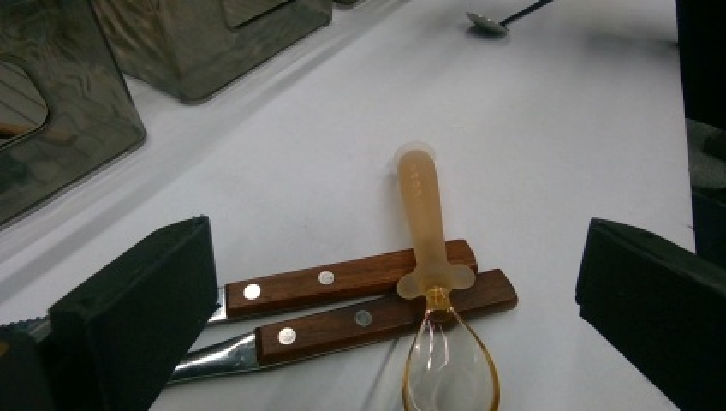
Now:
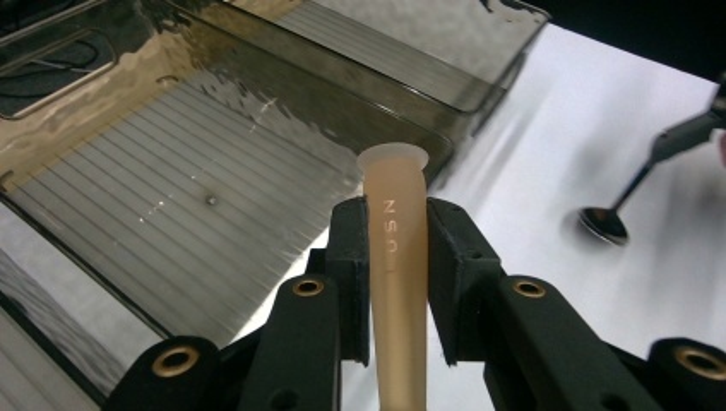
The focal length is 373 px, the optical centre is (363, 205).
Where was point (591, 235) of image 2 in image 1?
[478, 36]
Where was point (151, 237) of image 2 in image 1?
hidden
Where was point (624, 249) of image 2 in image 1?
[506, 42]
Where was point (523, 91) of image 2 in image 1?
out of view
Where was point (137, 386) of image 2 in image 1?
on the gripper
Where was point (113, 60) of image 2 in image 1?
out of view
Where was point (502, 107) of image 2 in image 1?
out of view
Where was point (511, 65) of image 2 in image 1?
out of view
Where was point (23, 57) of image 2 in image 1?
out of view
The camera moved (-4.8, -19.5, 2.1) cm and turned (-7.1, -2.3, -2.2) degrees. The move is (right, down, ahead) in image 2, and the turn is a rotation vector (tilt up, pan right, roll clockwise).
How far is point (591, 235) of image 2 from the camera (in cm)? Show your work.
In image 1: (478, 36)
Lens distortion: small
Without the rotation = (478, 36) rotated by (7.1, 2.3, 2.2) degrees = (511, -21)
Disparity in y = -21 - 235 = -256 px
Pixels from centre = -21 - 205 = -226 px
Depth = (focal length · move down - pixels from centre · move ahead) / disparity = (373 · (-19.5) - (-226) · 2.1) / (-256) = (-7273.5 - (-474.6)) / (-256) = -6798.9 / (-256) = 26.6 cm
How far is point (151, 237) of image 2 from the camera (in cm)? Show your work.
In image 1: hidden, so can't triangulate
Depth ≈ 23.6 cm
